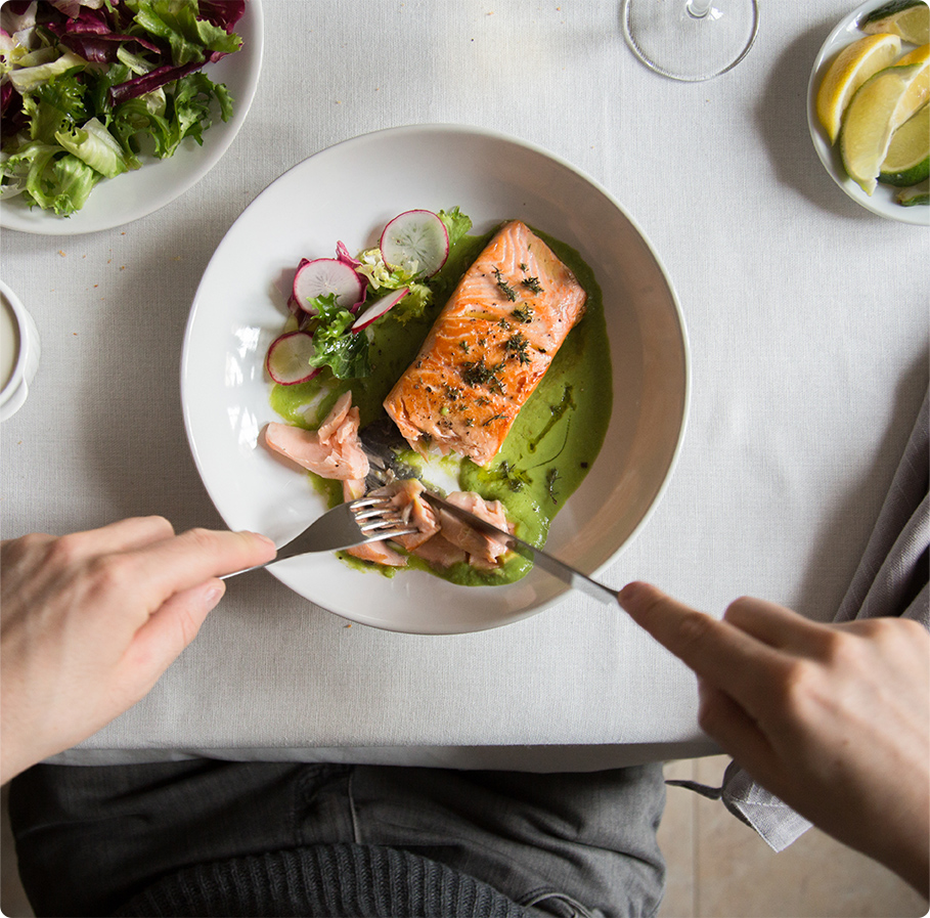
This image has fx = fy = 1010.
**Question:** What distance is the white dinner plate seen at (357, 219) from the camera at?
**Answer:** That's 0.542 metres.

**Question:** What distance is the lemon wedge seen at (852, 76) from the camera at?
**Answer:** That's 0.522 metres.

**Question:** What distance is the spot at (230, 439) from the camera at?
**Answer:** That's 0.530 metres.

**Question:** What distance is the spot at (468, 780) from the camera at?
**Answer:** That's 0.606 metres.

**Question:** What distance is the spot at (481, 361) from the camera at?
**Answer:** That's 0.532 metres.

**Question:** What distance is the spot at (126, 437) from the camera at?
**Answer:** That's 0.535 metres.

